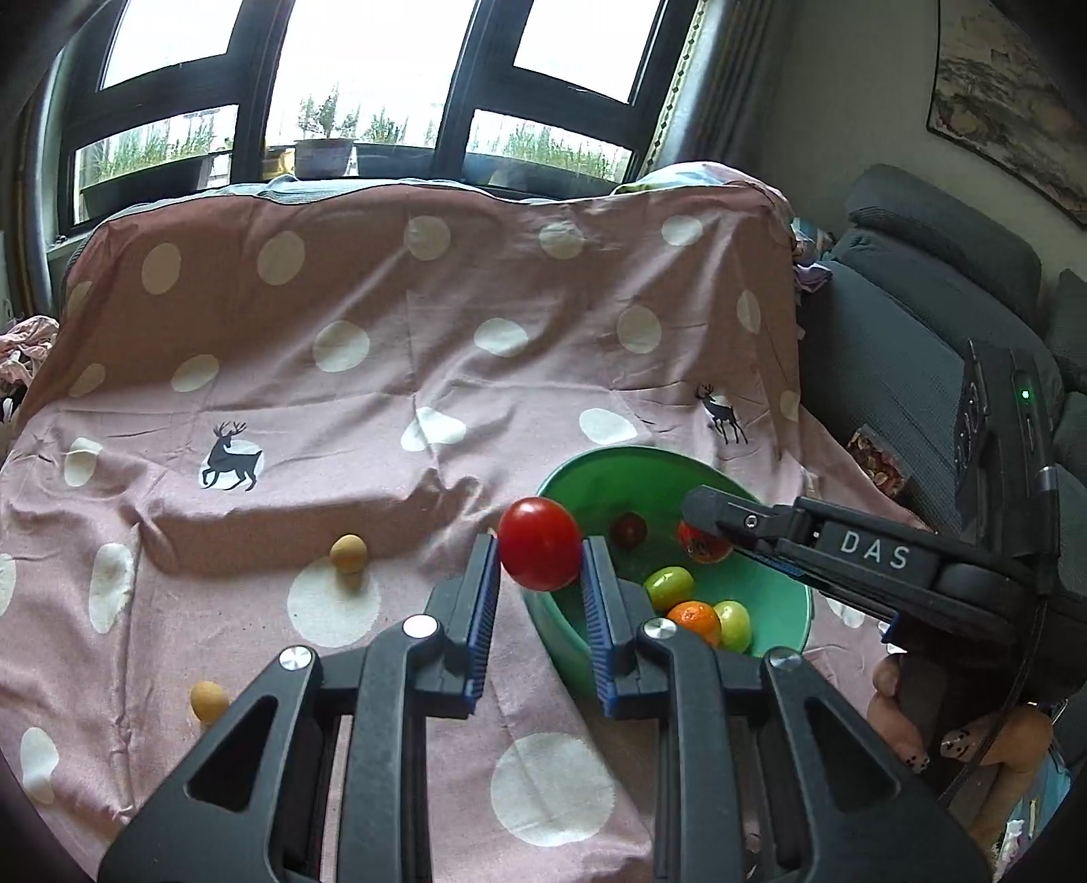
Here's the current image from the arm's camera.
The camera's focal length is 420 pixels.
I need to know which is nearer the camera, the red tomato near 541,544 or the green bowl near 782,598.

The red tomato is closer.

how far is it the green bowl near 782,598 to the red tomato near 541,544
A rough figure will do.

It's about 24 cm.

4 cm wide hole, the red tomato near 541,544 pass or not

yep

